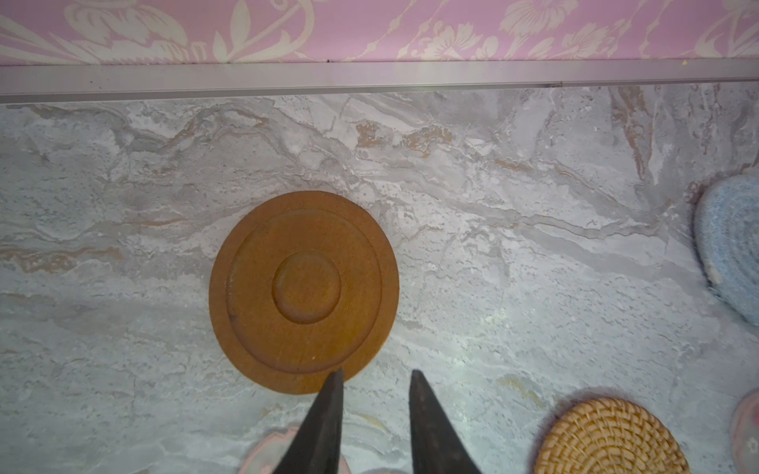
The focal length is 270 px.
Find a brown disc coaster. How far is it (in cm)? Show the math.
Location: (303, 287)
Opposite edges: (214, 329), (393, 253)
Apparent size = √((393 - 214)² + (329 - 253)²) = 194 px
Real size ≈ 10.9 cm
Depth = focal length × real size / apparent size = 270 × 10.9 / 194 = 15.2 cm
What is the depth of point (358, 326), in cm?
15.9
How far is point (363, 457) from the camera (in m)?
0.155
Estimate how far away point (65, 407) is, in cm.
14.3
